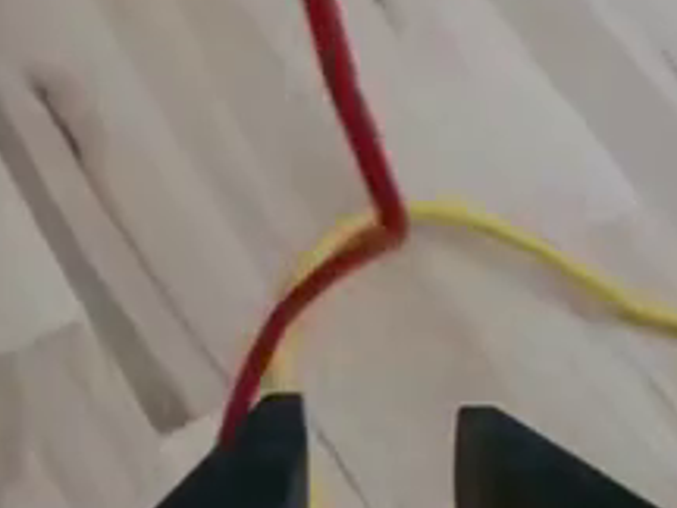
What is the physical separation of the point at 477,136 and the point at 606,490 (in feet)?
0.73

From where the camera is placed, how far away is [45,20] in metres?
0.26

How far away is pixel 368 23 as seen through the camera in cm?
30.5

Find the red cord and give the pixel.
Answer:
[336,42]

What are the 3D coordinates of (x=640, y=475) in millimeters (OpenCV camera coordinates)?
(76, 56, 259)

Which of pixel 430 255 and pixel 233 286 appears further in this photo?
pixel 430 255

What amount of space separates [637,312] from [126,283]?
144 mm

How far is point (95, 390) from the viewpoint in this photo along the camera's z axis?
0.21 metres

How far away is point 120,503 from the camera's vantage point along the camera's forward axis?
0.659 ft

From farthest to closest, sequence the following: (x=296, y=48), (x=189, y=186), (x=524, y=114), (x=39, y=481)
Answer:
(x=524, y=114) → (x=296, y=48) → (x=189, y=186) → (x=39, y=481)

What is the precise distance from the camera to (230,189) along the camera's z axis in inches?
9.94

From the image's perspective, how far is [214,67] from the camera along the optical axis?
27.1 cm

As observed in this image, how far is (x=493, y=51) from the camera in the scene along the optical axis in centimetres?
32.3

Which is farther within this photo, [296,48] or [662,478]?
[296,48]

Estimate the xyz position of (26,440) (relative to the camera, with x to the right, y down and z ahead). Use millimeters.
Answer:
(-63, 37, 200)

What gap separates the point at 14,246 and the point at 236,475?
0.500 ft

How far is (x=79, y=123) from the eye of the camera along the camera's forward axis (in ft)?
0.80

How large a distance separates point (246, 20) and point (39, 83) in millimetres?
66
